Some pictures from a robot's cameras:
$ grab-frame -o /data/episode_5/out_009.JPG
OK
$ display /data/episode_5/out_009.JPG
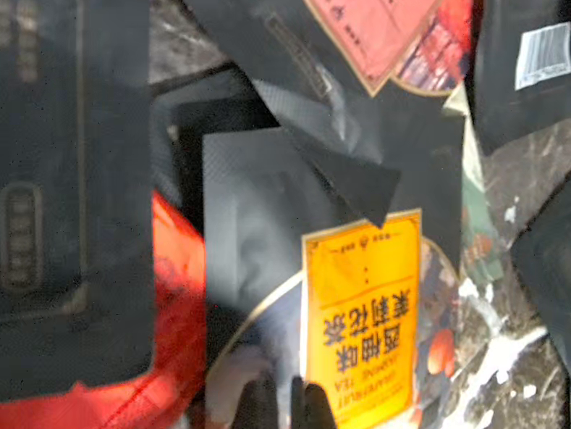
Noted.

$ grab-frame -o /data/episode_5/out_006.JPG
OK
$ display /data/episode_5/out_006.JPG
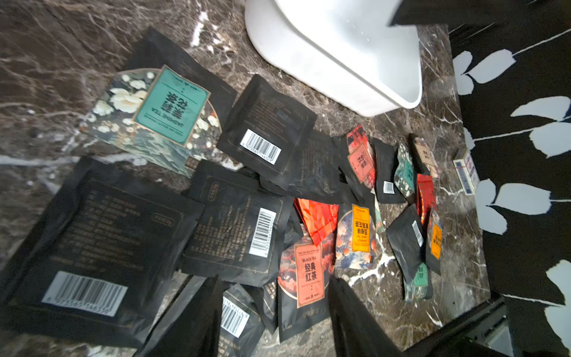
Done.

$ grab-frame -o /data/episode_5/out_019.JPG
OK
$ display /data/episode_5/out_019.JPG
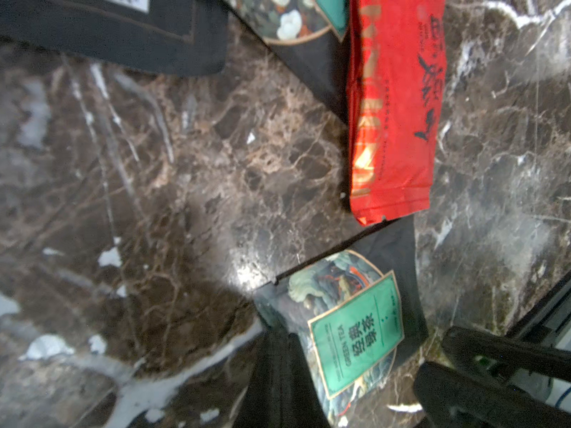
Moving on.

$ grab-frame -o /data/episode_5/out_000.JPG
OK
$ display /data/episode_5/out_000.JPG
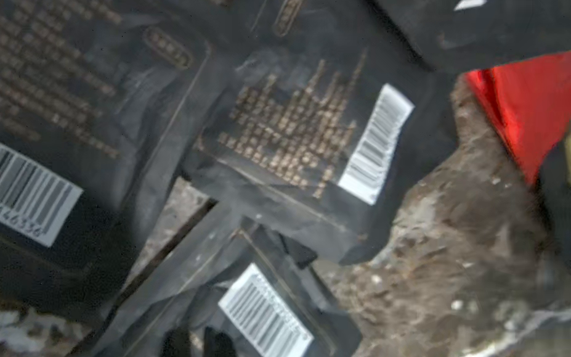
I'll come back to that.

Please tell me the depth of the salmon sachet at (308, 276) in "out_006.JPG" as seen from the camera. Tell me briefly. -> Around 0.197 m.
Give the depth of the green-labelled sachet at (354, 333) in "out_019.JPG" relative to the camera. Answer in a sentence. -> The green-labelled sachet at (354, 333) in "out_019.JPG" sits about 0.111 m away.
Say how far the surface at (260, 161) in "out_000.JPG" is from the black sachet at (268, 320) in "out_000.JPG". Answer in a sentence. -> They're about 0.050 m apart.
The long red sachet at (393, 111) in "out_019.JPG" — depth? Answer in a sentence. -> The long red sachet at (393, 111) in "out_019.JPG" sits about 0.094 m away.
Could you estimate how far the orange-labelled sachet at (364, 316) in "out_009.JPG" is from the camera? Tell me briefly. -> Somewhere near 0.119 m.
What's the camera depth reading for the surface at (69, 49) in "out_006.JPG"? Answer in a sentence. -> That's 0.129 m.
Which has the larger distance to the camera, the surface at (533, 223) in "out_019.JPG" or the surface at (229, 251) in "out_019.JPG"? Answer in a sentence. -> I think the surface at (533, 223) in "out_019.JPG".
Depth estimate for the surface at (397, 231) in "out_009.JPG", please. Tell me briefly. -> Around 0.120 m.
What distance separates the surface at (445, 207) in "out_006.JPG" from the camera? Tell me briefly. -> Roughly 0.406 m from the viewpoint.
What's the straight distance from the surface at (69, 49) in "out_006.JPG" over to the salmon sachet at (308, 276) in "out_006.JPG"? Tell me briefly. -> Roughly 0.246 m in a straight line.
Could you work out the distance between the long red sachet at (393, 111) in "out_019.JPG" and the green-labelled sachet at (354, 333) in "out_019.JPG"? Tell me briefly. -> Approximately 0.091 m.
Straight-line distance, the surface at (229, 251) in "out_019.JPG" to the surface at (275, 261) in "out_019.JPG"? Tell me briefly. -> Approximately 0.019 m.
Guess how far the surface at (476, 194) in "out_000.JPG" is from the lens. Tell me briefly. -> 0.196 m.
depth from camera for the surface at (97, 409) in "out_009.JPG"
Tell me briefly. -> Approximately 0.094 m.
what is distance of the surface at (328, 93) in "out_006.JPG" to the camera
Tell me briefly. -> Maybe 0.242 m.
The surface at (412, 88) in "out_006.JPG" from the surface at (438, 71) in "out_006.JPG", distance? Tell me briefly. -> Somewhere around 0.359 m.
